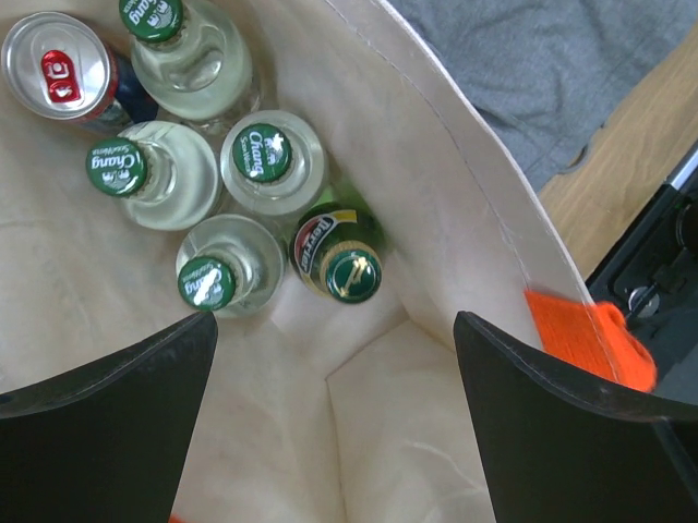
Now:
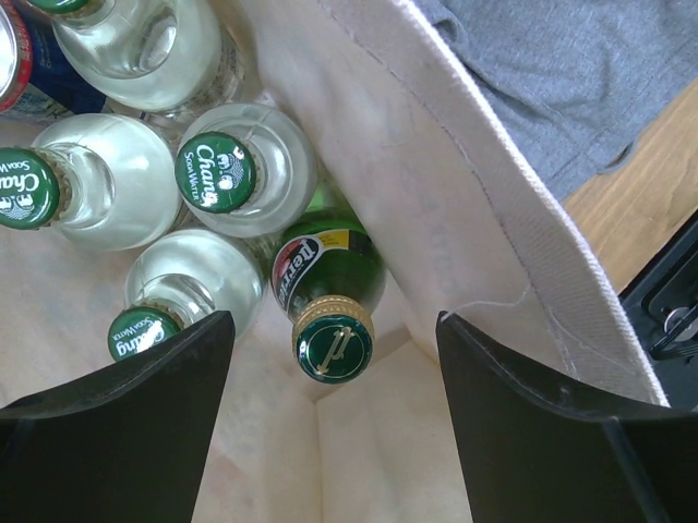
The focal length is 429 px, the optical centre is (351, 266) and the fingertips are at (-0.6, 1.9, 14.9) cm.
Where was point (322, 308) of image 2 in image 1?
[343, 247]
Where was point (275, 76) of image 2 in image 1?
[292, 93]
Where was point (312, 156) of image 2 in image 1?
[324, 152]
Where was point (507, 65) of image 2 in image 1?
[479, 85]
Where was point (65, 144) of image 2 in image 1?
[145, 138]
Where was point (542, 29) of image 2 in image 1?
[505, 56]
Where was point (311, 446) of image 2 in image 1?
[324, 410]
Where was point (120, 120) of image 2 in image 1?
[176, 125]
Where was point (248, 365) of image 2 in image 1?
[269, 341]
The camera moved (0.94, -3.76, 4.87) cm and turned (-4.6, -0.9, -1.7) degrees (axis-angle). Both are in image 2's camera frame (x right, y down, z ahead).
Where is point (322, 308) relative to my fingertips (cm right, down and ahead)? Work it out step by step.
In image 1: (343, 247)
Lens distortion: small
Without the rotation = (343, 247) rotated by (4.6, 0.9, 1.7) degrees = (351, 212)
Disparity in y = 212 - 308 = -96 px
Pixels from centre = 212 - 266 = -54 px
Depth = (focal length · move down - pixels from centre · move ahead) / disparity = (429 · (-3.76) - (-54) · 4.87) / (-96) = (-1613.04 - (-262.98)) / (-96) = -1350.06 / (-96) = 14.1 cm
Right of the camera = (x - centre x) · depth / focal length = (322 - 351) · 14.1 / 429 = -1.0 cm
Down from the camera = (y - centre y) · depth / focal length = (308 - 266) · 14.1 / 429 = 1.4 cm
Offset = (right, down, depth) - fingertips = (-1.0, 1.4, 14.1) - (-0.6, 1.9, 14.9) = (-0.4, -0.5, -0.8) cm
If I closed now, would that point be between the fingertips? yes
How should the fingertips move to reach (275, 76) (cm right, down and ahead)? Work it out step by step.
In image 1: (292, 93)
Lens distortion: small
Without the rotation = (292, 93) rotated by (4.6, 0.9, 1.7) degrees = (303, 50)
Disparity in x = 303 - 275 = 28 px
Pixels from centre = 303 - 351 = -48 px
Depth = (focal length · move right - pixels from centre · move ahead) / disparity = (429 · 0.94 - (-48) · 4.87) / 28 = (403.26 - (-233.76)) / 28 = 637.02 / 28 = 22.8 cm
Right of the camera = (x - centre x) · depth / focal length = (275 - 351) · 22.8 / 429 = -4.0 cm
Down from the camera = (y - centre y) · depth / focal length = (76 - 266) · 22.8 / 429 = -10.1 cm
Offset = (right, down, depth) - fingertips = (-4.0, -10.1, 22.8) - (-0.6, 1.9, 14.9) = (-3.4, -12.0, 7.9) cm
If I closed now, would that point be between the fingertips? no
